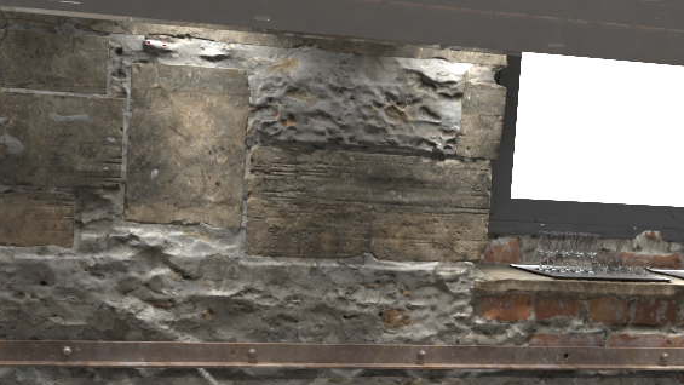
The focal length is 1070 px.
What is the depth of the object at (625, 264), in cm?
373.6
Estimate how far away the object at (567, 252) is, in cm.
367.2
